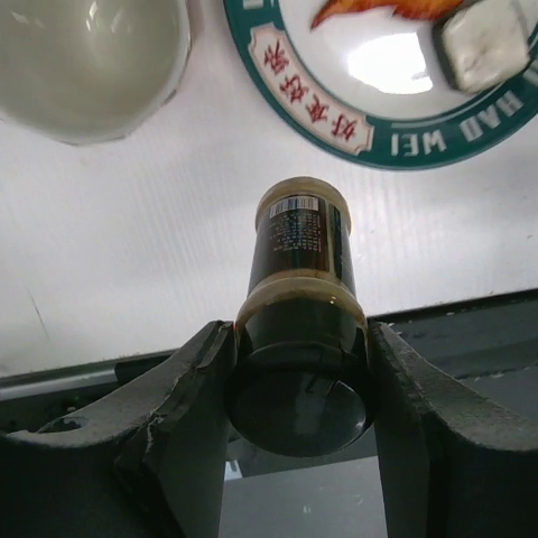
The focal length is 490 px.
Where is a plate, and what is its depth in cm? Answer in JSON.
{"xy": [346, 77], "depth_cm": 27.2}
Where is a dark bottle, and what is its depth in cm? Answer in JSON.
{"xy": [300, 392], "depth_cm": 12.1}
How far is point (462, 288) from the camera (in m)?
0.34
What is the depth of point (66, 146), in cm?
28.1
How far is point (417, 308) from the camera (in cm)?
35.0
